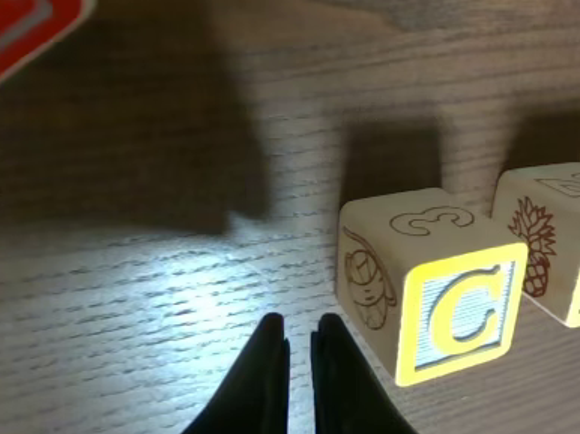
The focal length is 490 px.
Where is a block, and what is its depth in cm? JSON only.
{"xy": [431, 263], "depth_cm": 9.2}
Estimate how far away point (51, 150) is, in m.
0.091
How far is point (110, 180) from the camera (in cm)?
9.7
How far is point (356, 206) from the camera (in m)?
0.114
